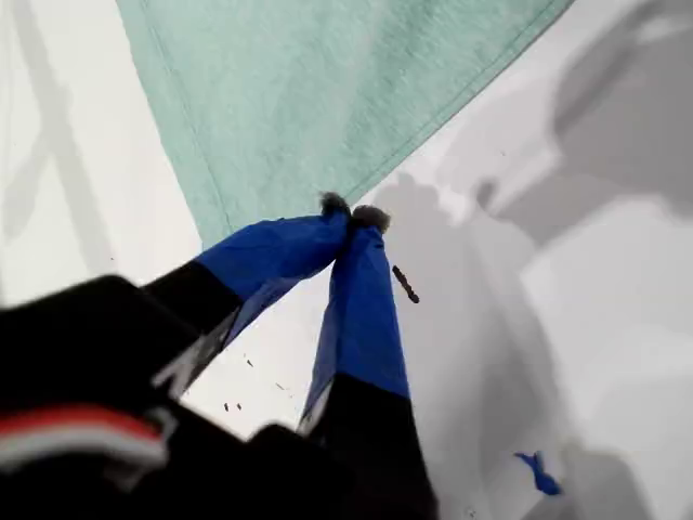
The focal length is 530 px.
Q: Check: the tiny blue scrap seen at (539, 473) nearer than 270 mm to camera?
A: Yes.
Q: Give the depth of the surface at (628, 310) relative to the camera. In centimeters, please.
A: 14.8 cm.
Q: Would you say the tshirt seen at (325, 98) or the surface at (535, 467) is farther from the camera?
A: The tshirt seen at (325, 98).
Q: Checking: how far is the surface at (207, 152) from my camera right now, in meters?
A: 0.239 m.
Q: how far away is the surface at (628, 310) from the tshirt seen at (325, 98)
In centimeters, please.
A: 12.2 cm.
